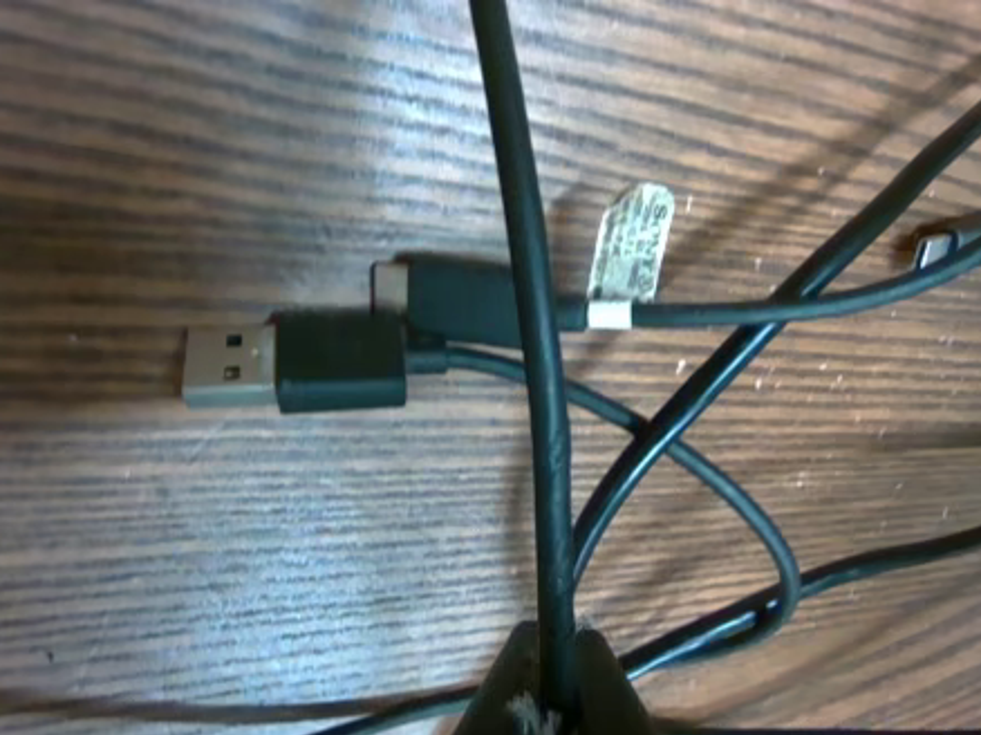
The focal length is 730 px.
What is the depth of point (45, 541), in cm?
10.7
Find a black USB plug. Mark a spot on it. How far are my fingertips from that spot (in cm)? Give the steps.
Where the fingertips would meet: at (561, 663), depth: about 9.5 cm
Black USB plug: at (314, 361), depth: about 10.2 cm
Ahead = object depth - fingertip depth = 10.2 - 9.5 = 0.7 cm
Right of the fingertips: about -3.5 cm
Down from the fingertips: about -4.0 cm
Total distance = sqrt(ahead^2 + right^2 + down^2) = sqrt(0.7^2 + (-3.5)^2 + (-4.0)^2) = 5.4 cm
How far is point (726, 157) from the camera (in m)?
0.13
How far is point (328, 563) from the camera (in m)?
0.13
